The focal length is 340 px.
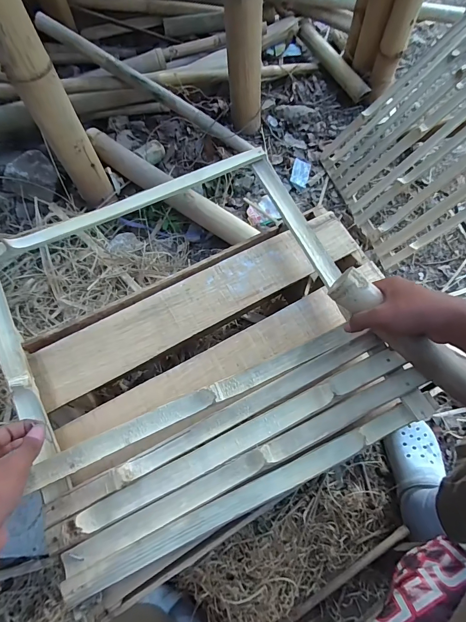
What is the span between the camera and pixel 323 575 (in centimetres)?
68.9

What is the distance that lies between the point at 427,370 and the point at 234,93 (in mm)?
1019

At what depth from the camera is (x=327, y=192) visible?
1097 millimetres

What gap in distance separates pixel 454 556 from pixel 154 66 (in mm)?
1475

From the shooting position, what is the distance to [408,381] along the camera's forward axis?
45.4 cm

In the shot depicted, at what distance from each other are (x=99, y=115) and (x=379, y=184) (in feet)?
3.03

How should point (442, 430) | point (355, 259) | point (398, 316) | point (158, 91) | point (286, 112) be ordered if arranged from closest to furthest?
1. point (398, 316)
2. point (355, 259)
3. point (442, 430)
4. point (158, 91)
5. point (286, 112)

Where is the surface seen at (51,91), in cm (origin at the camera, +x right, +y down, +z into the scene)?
(-38.3, -46.4, 72.3)

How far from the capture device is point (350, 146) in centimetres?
112.4

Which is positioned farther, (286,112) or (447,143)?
(286,112)

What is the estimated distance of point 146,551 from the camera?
0.39m

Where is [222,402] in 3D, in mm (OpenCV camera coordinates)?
(-14, 123, 458)

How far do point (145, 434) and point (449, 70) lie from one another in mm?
1098

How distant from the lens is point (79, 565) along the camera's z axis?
38.1 cm

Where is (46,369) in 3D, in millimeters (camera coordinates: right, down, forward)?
(-267, 84, 491)

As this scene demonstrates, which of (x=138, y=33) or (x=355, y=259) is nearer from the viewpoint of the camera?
(x=355, y=259)

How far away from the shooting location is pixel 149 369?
874mm

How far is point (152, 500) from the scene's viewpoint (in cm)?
41.0

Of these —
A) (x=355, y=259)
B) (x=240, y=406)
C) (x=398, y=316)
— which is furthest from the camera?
(x=355, y=259)

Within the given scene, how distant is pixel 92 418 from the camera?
46.8cm

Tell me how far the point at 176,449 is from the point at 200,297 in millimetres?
230

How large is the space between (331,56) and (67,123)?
97.7cm

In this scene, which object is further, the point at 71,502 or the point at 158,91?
the point at 158,91
